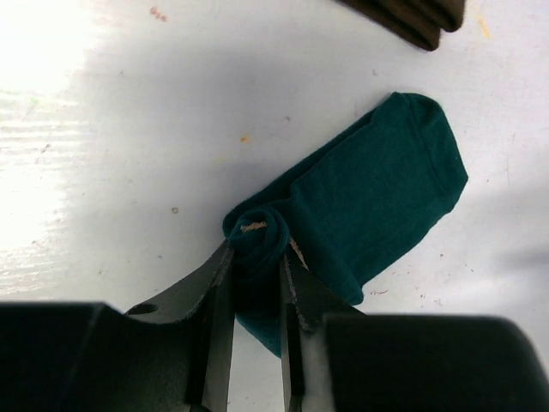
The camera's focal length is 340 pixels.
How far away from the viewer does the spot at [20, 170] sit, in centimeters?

~12.1 centimeters.

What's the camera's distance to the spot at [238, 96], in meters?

~0.141 meters.

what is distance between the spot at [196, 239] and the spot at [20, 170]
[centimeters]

~7.2 centimeters.

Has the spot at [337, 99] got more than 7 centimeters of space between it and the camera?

Yep.

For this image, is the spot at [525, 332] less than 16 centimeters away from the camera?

Nope.

